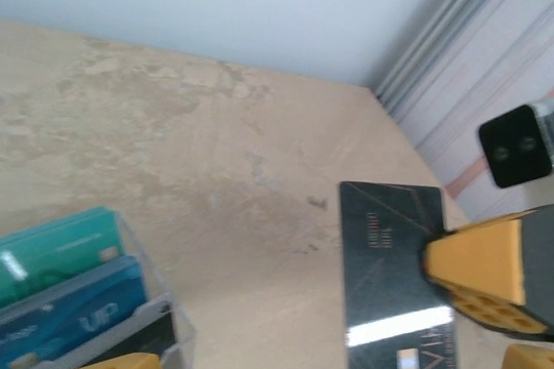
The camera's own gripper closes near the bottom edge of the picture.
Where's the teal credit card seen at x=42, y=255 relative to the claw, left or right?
Left, as far as I can tell.
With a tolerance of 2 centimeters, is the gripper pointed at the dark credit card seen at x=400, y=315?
no
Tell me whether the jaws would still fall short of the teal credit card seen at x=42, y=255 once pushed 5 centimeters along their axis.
yes
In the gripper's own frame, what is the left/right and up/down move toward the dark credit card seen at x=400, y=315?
Shift 30 millimeters to the right and 35 millimeters down.
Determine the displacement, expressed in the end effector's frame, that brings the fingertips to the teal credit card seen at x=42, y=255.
Measured from the fingertips in the tool frame, the teal credit card seen at x=42, y=255 lies 166 millimeters to the left, 48 millimeters down and 127 millimeters forward.
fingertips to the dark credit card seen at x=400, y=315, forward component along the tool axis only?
Around 61 millimeters to go.
